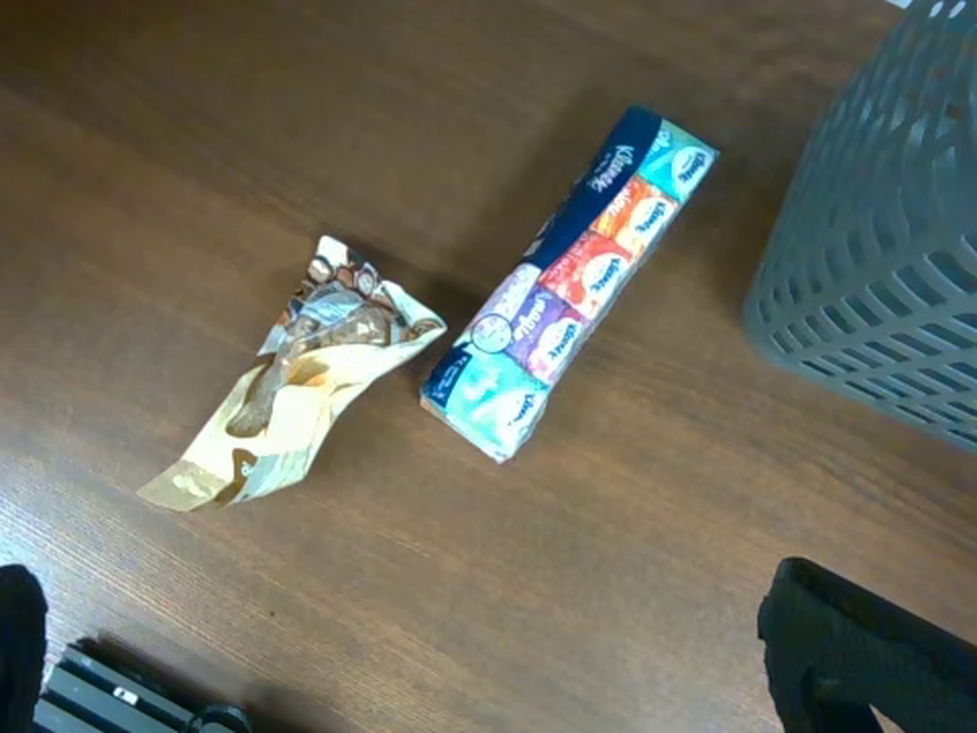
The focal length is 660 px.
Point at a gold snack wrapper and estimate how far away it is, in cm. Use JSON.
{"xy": [353, 328], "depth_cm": 43.2}
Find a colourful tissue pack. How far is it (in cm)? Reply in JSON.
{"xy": [493, 379], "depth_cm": 42.0}
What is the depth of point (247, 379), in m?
0.461
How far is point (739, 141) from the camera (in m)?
0.534
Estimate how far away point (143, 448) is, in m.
0.462
